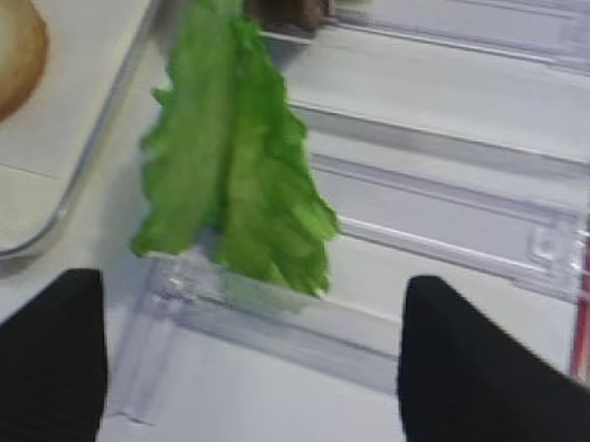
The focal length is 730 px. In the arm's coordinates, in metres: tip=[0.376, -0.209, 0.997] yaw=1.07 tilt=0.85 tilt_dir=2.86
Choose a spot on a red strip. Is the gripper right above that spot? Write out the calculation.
Red strip: pixel (589, 323)
Spot straight below the gripper: (378, 428)
Gap right in the picture ≈ 0.085 m
Gap up in the picture ≈ 0.038 m
Picture right, in the arm's axes = (cos(yaw), sin(yaw)) = (cos(1.07), sin(1.07)) = (0.480, 0.877)
Picture up, in the arm's axes = (-sin(yaw), cos(yaw)) = (-0.877, 0.480)
Move = gap right × picture right + gap up × picture up = 0.085 × (0.480, 0.877) + 0.038 × (-0.877, 0.480) = (0.007, 0.093) m
Goal = tip + move = (0.376, -0.209) + (0.007, 0.093) = (0.383, -0.116) m
Length of the move = √(0.007² + 0.093²) = 0.093 m
Lined up (within 0.02 m)? 0.093 ≥ 0.02, so no
